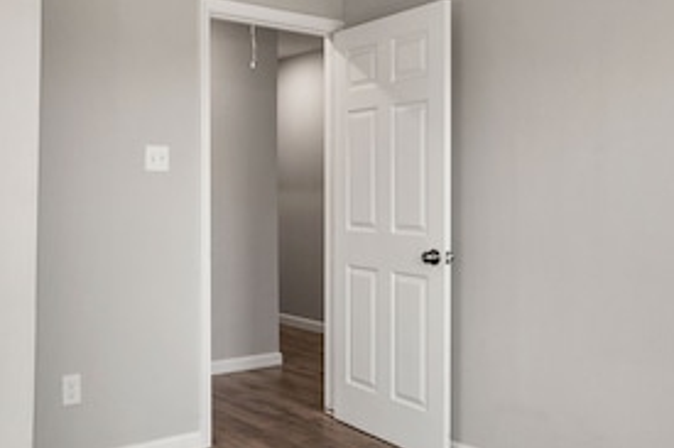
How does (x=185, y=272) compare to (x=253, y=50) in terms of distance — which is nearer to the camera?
(x=185, y=272)

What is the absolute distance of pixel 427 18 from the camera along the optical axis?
3496mm

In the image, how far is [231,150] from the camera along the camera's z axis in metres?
5.10

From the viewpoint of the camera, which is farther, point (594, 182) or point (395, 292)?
point (395, 292)

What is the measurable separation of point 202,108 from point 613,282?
1919mm

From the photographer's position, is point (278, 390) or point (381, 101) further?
point (278, 390)

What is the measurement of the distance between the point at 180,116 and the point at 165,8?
508 millimetres

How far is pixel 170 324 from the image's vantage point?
3492mm

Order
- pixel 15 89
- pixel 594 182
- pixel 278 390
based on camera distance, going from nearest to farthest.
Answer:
1. pixel 15 89
2. pixel 594 182
3. pixel 278 390

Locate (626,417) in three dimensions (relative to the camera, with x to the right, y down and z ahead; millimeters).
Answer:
(1056, 717, 3043)

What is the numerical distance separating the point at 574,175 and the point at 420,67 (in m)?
0.86

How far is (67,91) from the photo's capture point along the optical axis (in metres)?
3.10

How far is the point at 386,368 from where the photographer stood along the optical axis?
3810 millimetres

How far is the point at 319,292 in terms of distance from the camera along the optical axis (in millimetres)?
6570

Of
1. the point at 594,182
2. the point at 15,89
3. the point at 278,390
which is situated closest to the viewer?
the point at 15,89

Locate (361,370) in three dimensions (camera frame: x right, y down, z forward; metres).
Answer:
(0.10, 0.75, 3.97)

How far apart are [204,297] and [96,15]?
1.41m

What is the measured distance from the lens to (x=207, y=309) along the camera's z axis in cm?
360

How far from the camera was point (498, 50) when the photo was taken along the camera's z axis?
3.44 meters

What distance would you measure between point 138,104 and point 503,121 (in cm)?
163

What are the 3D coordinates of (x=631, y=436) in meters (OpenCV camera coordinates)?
(1.07, 0.78, 3.03)

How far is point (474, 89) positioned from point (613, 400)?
1433 mm

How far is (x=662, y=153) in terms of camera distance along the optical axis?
2.92m
